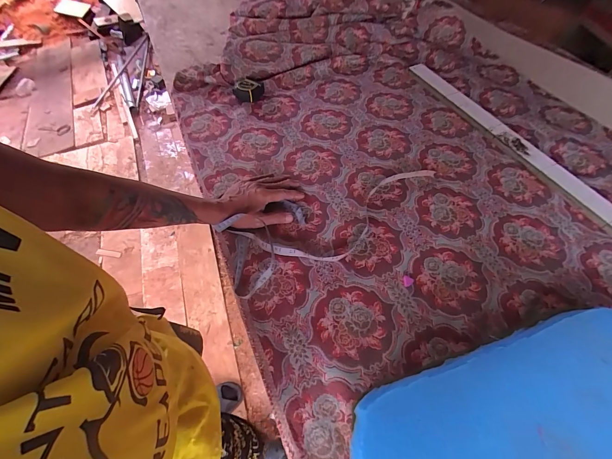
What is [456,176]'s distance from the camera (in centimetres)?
63.4

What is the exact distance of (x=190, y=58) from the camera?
91.8cm

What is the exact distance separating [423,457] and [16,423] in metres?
0.35

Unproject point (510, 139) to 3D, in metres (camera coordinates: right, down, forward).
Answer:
(0.472, -0.209, 0.674)

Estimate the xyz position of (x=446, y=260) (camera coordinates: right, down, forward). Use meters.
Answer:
(0.248, 0.055, 0.516)

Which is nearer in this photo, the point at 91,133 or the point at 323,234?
the point at 323,234

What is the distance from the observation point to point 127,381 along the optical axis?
276 millimetres

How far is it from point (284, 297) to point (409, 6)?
978 millimetres

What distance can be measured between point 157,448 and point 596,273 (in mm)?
709

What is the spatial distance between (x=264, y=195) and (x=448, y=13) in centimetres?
90.4

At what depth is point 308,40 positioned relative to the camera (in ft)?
2.92

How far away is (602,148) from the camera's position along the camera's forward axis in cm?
68.2

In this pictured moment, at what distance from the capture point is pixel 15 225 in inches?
8.37

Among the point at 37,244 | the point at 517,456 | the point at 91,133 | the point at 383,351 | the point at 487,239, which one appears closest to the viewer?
the point at 37,244

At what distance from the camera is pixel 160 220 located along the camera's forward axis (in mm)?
447

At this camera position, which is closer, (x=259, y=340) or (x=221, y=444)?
(x=259, y=340)

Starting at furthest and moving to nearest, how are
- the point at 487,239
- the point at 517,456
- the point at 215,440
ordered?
the point at 487,239, the point at 215,440, the point at 517,456

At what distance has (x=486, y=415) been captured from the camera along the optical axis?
1.076 feet

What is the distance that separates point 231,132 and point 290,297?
0.46 meters

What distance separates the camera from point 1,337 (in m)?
0.17

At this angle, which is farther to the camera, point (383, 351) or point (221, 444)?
point (221, 444)

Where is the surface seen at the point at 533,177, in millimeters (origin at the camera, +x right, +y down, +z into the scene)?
(494, -112, 631)

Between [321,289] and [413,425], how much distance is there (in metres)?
0.22
